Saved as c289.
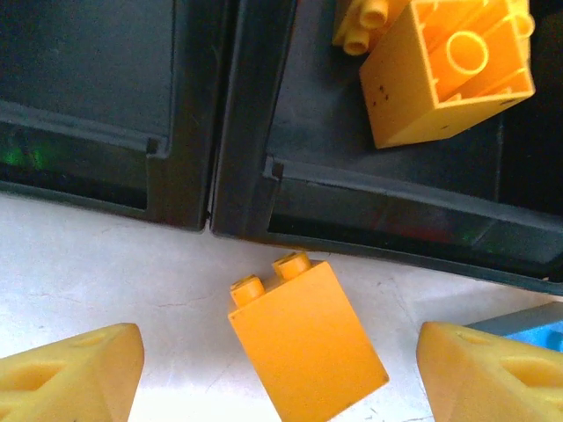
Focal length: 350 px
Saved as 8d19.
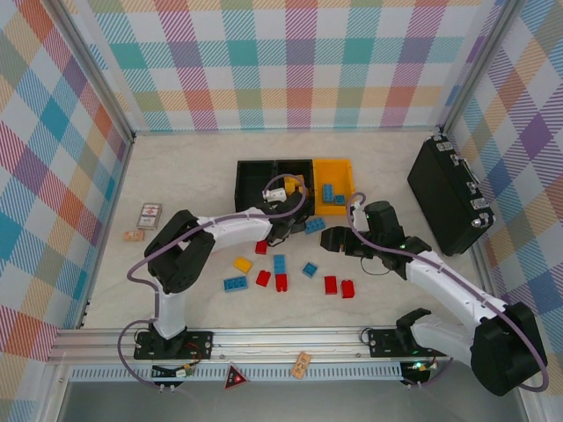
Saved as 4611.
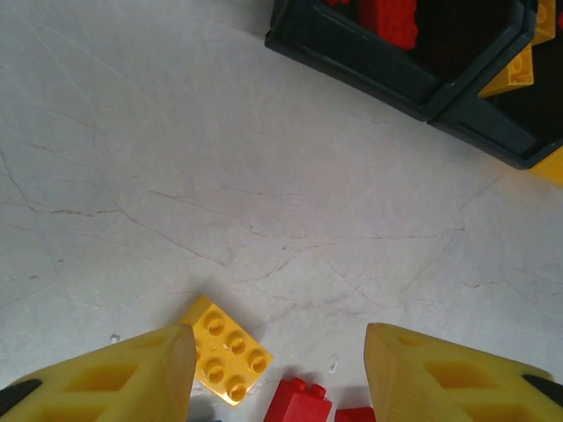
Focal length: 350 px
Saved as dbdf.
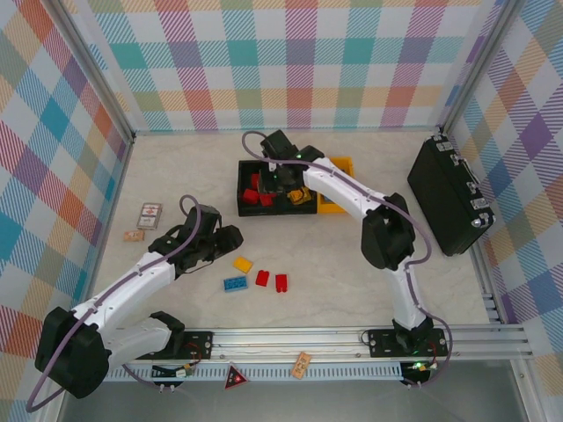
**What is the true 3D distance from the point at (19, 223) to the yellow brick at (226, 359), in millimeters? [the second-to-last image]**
111mm

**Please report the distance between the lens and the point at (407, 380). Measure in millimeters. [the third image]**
64mm

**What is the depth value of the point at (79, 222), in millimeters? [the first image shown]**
119mm

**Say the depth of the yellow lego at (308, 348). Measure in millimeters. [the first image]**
94mm

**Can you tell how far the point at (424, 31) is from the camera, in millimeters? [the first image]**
106mm

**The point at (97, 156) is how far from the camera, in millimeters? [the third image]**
158mm

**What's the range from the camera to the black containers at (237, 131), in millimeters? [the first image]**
73mm

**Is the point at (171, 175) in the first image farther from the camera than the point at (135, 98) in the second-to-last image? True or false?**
false

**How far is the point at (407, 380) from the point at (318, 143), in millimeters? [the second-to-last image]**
169mm

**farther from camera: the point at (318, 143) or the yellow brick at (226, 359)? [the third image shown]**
the point at (318, 143)

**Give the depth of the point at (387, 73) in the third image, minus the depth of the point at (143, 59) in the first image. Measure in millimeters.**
66mm

